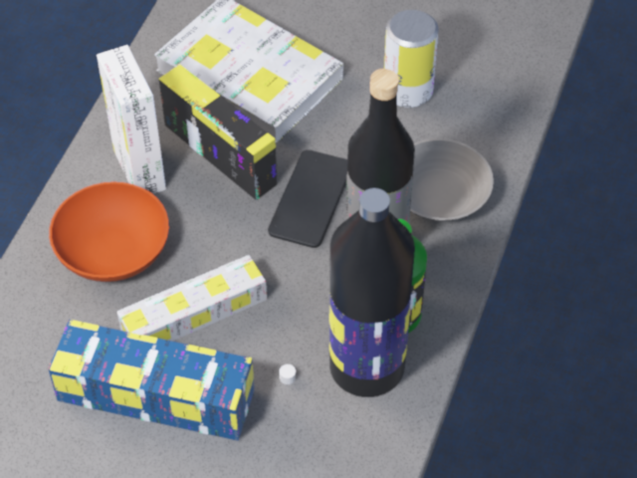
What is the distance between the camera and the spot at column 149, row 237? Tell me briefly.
It's 1.82 metres away.
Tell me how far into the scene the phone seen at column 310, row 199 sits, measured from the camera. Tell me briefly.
That's 1.85 metres.
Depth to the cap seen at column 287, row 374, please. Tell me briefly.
Looks like 1.69 metres.
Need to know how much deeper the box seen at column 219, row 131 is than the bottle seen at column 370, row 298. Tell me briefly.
By about 0.29 metres.
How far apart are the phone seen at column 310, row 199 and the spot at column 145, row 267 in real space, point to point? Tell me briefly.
That's roughly 0.23 metres.
